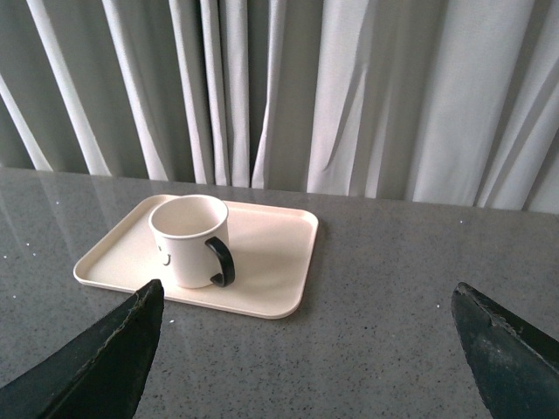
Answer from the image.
Question: What's the difference between how far point (99, 162) is and how far point (428, 301) is from the camera, in cm? Number only.
Answer: 28.0

Question: As seen in the photo, which lies farther from the camera: point (373, 258) or point (89, 396)?
Answer: point (373, 258)

Question: How far does the camera sit from point (507, 286), in cm? Number only.
Answer: 43.3

Question: Camera-to-point (445, 89) range, in cm? Number only.
Answer: 49.4

Question: Give me the depth of point (200, 221). Give it in cm. Number only.
Answer: 46.4

